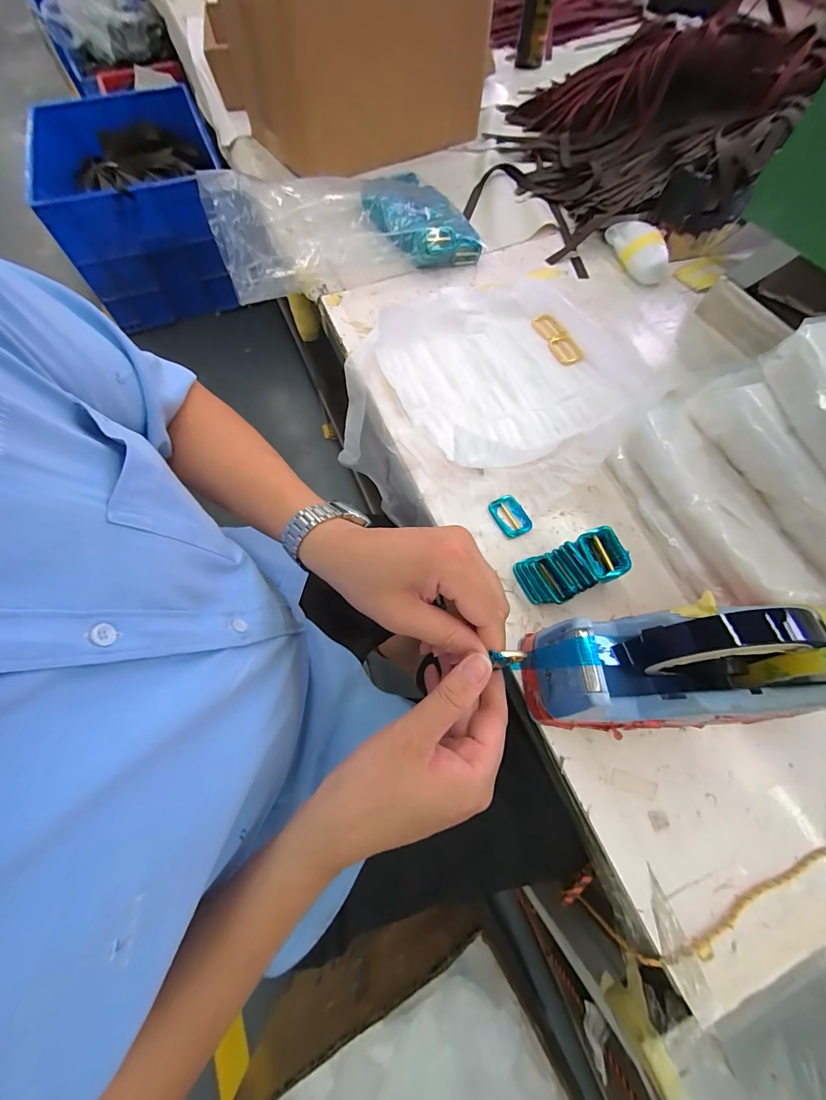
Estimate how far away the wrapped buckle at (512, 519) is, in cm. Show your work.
Edge pixels: (497, 498), (523, 535)
Actual size ≈ 4.6 cm
Size in the image = √((523 - 497)² + (535 - 498)²) = 45 px
Focal length ≈ 380 px
Depth = focal length × actual size / size in the image = 380 × 4.6 / 45 = 38.8 cm
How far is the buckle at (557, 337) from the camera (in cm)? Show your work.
Edge pixels: (539, 315), (575, 364)
Actual size ≈ 7.9 cm
Size in the image = √((575 - 539)² + (364 - 315)²) = 61 px
Depth = focal length × actual size / size in the image = 380 × 7.9 / 61 = 49.2 cm
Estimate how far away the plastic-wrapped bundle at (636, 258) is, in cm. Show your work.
Edge pixels: (640, 221), (641, 285)
Actual size ≈ 9.4 cm
Size in the image = √((641 - 640)² + (285 - 221)²) = 64 px
Depth = focal length × actual size / size in the image = 380 × 9.4 / 64 = 55.8 cm
